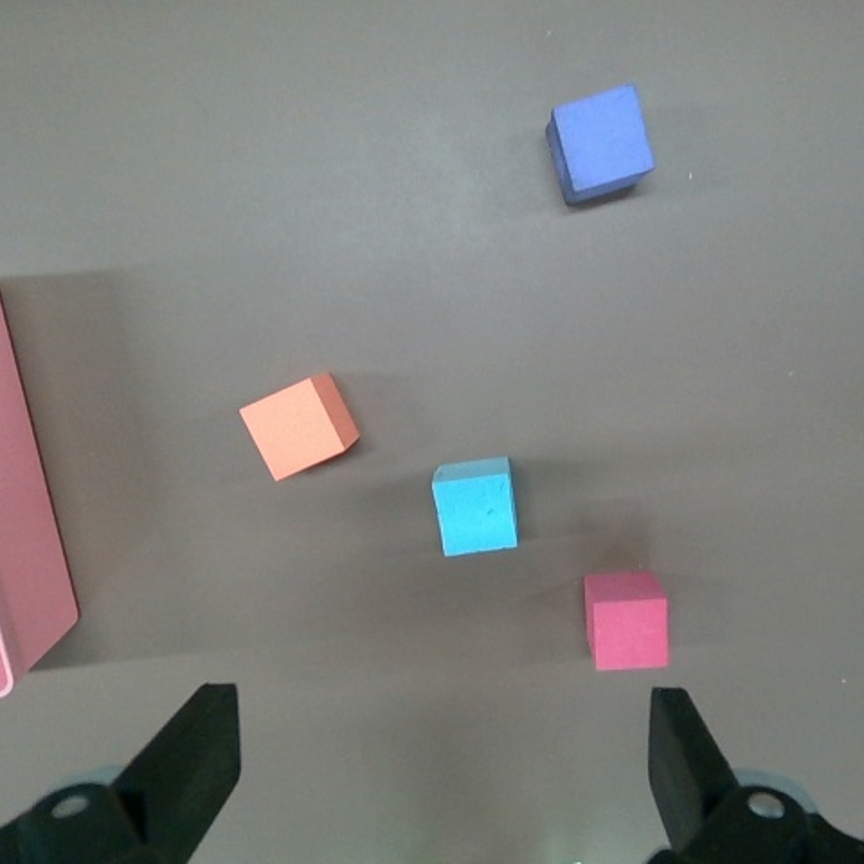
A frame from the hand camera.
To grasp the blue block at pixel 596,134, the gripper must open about 6.6 centimeters.
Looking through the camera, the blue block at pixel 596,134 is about 48.3 centimeters away.
